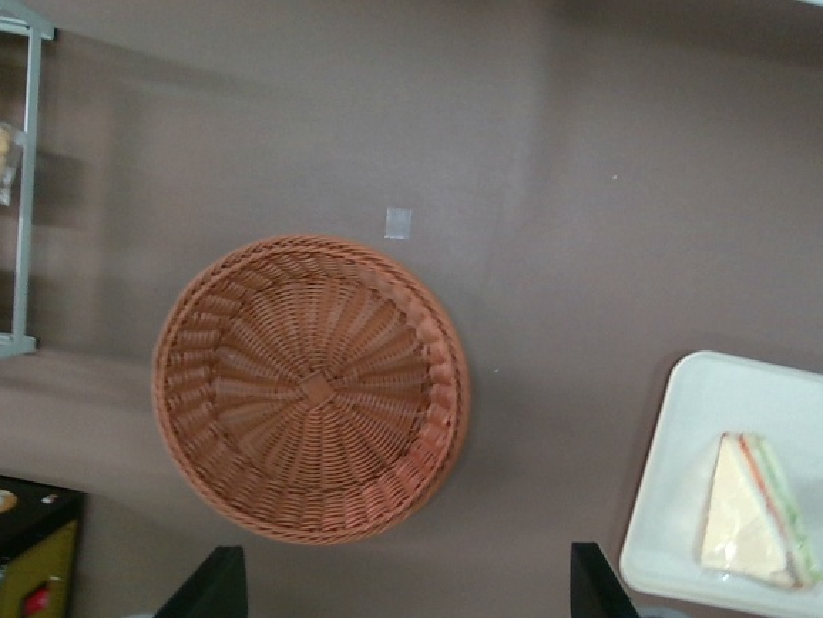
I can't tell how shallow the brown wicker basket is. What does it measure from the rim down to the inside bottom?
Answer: 2.0 inches.
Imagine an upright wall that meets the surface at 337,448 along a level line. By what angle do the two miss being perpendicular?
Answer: 5 deg.
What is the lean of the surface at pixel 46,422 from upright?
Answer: 90 deg.
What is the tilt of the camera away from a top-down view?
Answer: 5 deg.
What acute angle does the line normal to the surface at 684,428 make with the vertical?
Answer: 1 deg.
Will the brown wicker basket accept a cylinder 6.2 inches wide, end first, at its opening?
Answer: Yes.
